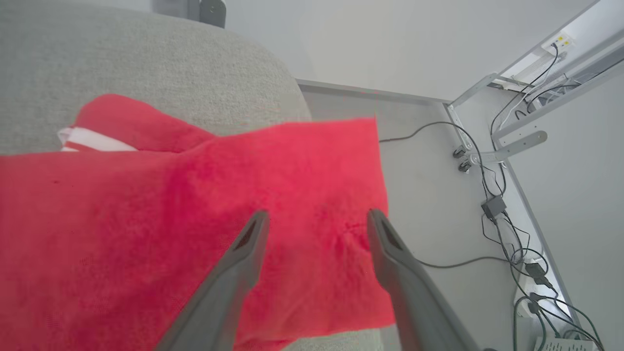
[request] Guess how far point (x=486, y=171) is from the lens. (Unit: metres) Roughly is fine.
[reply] 0.88 metres, roughly.
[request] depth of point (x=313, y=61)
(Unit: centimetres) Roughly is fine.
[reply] I'd estimate 62 centimetres.
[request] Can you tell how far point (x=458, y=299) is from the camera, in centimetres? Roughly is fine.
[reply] Its depth is about 62 centimetres.
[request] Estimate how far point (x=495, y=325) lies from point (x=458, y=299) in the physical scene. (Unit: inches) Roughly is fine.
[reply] Close to 6 inches.
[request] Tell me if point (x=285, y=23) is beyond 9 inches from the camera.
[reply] yes
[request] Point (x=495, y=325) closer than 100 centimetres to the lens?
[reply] yes
